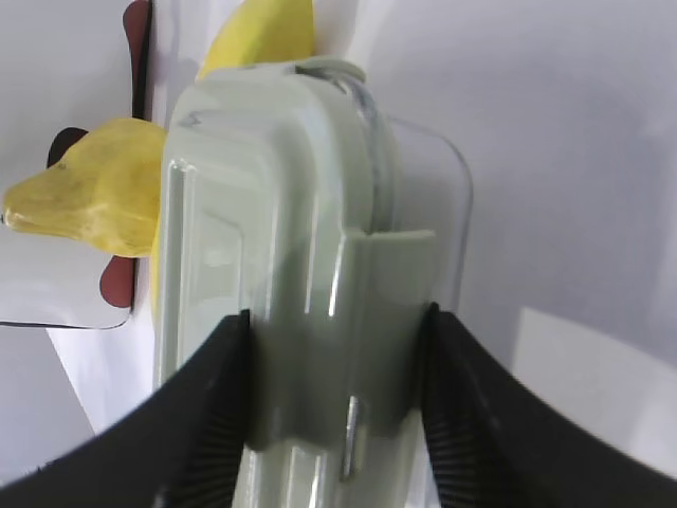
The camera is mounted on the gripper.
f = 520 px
Prompt: So which is further, the lunch box seen at <286, 242> or the banana seen at <90, 201>?
Response: banana

Prompt: how far away is pixel <186, 439> from pixel <144, 350>
In centimeters, please. Leave out the unit.
Response: 33.3

Prompt: How far away does pixel <246, 483> sit from the point where this was shot in centimeters? Leave out the unit.
Response: 11.2

Prompt: Quick sanity check: pixel <144, 350> more than 90 cm out from the camera?
Response: Nope

Prompt: What's the depth to pixel <518, 163> in centimeters? Leave out the unit.
Response: 13.5

Prompt: Depth to pixel <186, 439>, please. In centimeters, please. Leave out the unit.
Response: 7.0

